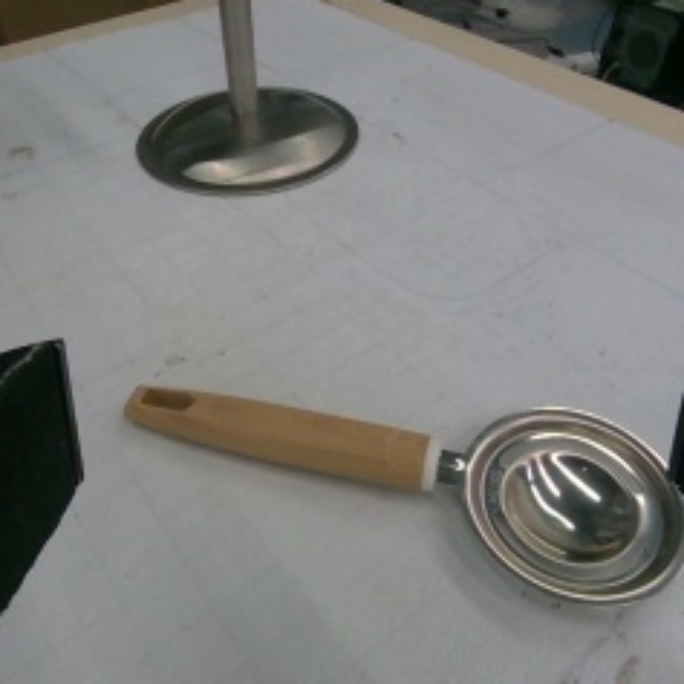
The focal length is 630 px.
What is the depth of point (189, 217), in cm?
35.4
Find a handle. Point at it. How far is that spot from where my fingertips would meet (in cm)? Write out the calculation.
Where the fingertips would meet: pixel (355, 373), depth ≈ 11.2 cm
Handle: pixel (284, 431), depth ≈ 22.6 cm
Ahead = object depth - fingertip depth = 22.6 - 11.2 = 11.4 cm
Right of the fingertips ≈ -1.6 cm
Down from the fingertips ≈ 2.8 cm
Distance = sqrt(ahead^2 + right^2 + down^2) = sqrt(11.4^2 + (-1.6)^2 + 2.8^2) = 11.8 cm
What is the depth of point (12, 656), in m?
0.184
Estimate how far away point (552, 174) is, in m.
0.371
